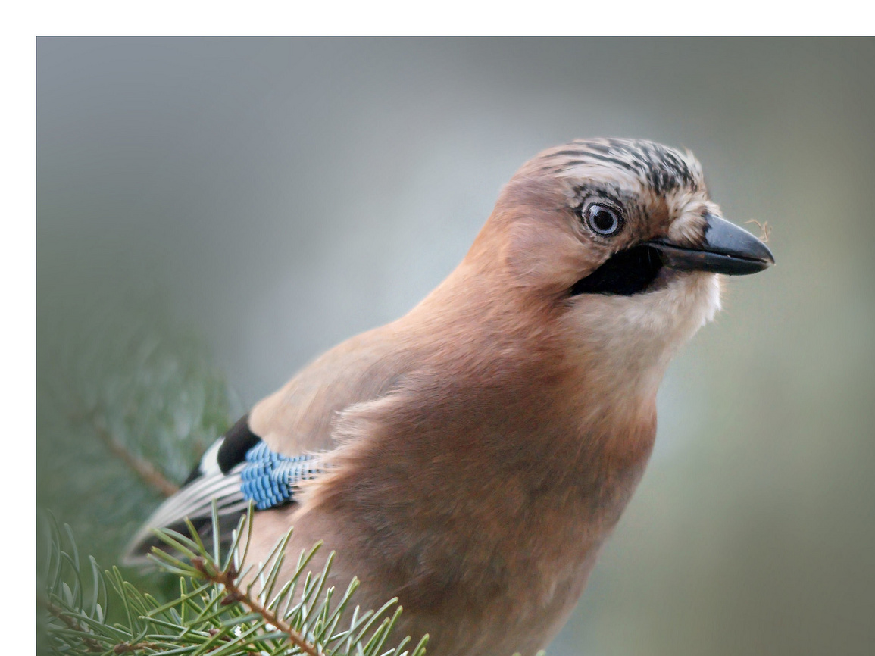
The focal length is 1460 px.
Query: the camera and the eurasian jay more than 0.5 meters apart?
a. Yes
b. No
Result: b
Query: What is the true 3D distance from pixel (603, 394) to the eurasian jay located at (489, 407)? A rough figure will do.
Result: 0.03 meters.
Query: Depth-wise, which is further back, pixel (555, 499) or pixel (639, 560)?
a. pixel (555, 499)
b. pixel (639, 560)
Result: b
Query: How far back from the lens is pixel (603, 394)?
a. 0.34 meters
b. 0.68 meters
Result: a
